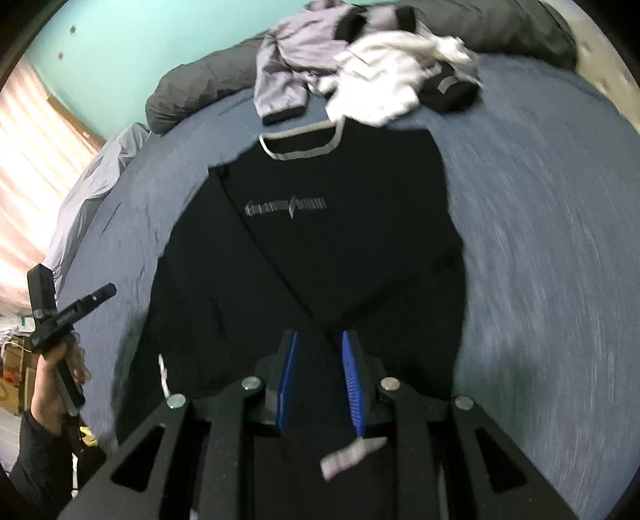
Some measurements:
Along the camera's viewing axis, pixel x=135, y=311 is 34.5 cm out.
The camera sees pixel x=263, y=173 at a depth of 34.7 cm.
Measured from the camera, pixel x=471, y=365 is 16.2 cm away.
